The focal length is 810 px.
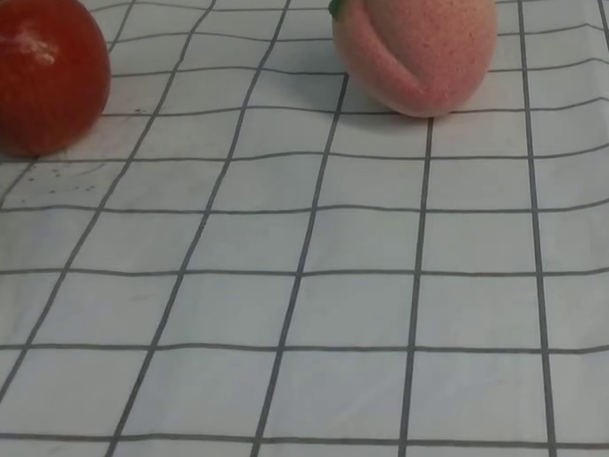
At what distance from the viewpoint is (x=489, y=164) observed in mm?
368

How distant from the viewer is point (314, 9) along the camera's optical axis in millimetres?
515

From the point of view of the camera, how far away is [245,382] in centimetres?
28.9

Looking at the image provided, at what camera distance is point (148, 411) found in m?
0.286

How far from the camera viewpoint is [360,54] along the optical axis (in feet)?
1.244

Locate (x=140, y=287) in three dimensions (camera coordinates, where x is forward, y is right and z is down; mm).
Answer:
(337, -65, 24)

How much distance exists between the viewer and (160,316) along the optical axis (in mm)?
322

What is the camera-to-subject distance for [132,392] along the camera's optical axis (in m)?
0.294

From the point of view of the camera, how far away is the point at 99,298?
1.100 ft

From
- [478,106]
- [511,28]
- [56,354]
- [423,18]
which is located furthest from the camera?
[511,28]

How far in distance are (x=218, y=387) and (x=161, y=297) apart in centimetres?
5.6

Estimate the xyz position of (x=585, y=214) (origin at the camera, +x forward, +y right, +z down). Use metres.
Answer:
(0.330, 0.118, -0.006)

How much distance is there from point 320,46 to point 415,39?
0.122m

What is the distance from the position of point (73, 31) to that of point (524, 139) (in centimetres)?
21.3

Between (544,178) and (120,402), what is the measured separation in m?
0.200

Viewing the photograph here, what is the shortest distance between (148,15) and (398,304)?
1.001 ft

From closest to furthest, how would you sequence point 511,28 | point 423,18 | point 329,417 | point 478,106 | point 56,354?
point 329,417 → point 56,354 → point 423,18 → point 478,106 → point 511,28

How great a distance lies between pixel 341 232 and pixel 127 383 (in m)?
0.106

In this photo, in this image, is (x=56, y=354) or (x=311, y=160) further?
(x=311, y=160)

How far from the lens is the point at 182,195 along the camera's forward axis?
384mm

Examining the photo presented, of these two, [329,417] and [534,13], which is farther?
[534,13]

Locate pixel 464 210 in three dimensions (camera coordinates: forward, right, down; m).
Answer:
(0.345, 0.069, -0.008)

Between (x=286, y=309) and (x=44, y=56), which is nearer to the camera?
(x=286, y=309)
